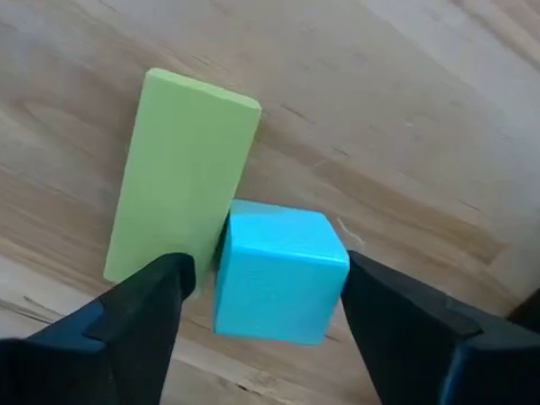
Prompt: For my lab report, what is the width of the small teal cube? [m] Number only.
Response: 0.03

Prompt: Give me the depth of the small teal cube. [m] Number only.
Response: 0.09

